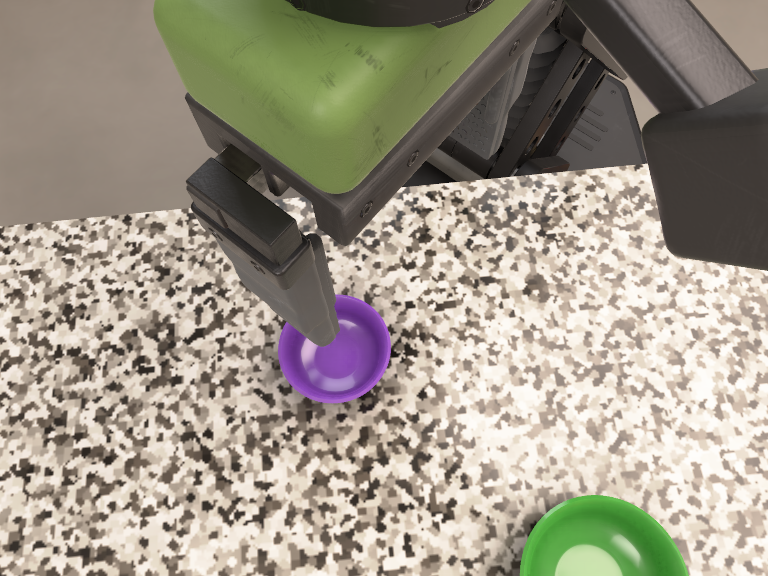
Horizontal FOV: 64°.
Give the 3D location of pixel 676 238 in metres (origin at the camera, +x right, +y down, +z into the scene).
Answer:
(0.046, -0.008, 0.097)

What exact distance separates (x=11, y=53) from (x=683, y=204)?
1633 mm

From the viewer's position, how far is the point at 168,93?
52.15 inches

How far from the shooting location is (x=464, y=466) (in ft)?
1.00

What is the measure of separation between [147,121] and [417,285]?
3.747 ft

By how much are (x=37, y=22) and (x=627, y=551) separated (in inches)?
63.56

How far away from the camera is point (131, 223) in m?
0.36

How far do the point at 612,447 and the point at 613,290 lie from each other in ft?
0.28

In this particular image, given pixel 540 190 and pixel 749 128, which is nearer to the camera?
pixel 749 128

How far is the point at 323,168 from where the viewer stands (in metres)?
0.12

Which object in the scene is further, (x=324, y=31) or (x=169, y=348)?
(x=169, y=348)

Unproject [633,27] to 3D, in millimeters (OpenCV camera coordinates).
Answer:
(36, -37, 88)

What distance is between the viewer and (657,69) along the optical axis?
89 mm

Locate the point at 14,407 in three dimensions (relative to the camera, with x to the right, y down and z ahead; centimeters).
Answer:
(-19.3, 6.2, 32.0)

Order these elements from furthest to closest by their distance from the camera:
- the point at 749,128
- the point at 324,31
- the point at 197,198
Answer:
the point at 197,198 > the point at 324,31 > the point at 749,128

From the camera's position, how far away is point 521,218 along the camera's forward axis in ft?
1.17

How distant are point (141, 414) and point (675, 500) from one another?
27.1 centimetres

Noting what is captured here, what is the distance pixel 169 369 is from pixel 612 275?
247 millimetres

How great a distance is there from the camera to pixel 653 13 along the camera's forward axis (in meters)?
0.09

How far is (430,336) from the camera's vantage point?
0.33 meters

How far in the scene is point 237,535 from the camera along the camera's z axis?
29.6cm

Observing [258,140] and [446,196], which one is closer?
[258,140]

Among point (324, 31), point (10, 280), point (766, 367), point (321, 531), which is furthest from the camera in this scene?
point (10, 280)
